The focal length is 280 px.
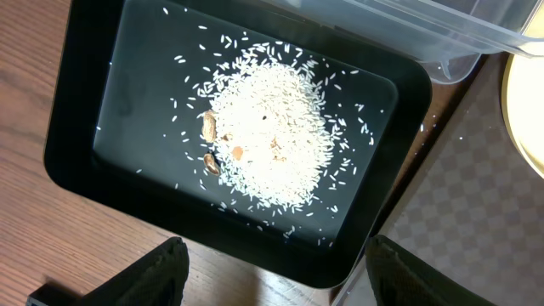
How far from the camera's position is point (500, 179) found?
229 millimetres

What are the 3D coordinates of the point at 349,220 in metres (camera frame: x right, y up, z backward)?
(0.068, -0.060, -0.247)

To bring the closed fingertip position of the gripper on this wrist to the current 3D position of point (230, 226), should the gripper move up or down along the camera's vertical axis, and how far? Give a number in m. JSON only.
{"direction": "down", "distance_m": 0.035}

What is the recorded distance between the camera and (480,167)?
22.9 cm

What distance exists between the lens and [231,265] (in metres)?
0.276

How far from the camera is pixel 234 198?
0.259 meters

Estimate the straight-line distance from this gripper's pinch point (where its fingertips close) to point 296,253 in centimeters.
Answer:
17.3

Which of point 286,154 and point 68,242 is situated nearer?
point 286,154

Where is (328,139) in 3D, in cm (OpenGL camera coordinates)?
(4.7, 1.2, -23.9)

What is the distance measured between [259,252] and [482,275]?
0.661 feet

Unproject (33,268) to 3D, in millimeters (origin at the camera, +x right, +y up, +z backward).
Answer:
(-268, -127, -304)

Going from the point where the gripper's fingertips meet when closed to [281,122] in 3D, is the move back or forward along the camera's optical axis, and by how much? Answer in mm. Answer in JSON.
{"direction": "forward", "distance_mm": 144}

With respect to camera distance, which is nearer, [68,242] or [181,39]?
[181,39]

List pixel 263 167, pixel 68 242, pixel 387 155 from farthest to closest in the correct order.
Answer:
pixel 68 242 → pixel 263 167 → pixel 387 155

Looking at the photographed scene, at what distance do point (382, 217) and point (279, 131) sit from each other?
120 millimetres

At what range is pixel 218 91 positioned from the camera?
9.53 inches

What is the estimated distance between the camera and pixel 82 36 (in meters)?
0.221

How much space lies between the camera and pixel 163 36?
24.0cm

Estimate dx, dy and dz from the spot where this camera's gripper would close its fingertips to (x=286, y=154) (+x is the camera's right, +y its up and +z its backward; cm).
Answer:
(1.1, 3.3, -14.9)

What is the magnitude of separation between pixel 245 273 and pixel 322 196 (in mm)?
112

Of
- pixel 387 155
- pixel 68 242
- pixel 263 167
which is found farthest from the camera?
pixel 68 242

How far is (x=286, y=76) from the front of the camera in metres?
0.233

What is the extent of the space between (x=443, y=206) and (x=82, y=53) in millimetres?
332

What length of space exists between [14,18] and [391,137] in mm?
356

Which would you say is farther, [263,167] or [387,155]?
[263,167]

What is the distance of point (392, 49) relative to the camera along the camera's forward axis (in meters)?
0.212

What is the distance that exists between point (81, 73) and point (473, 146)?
0.335 m
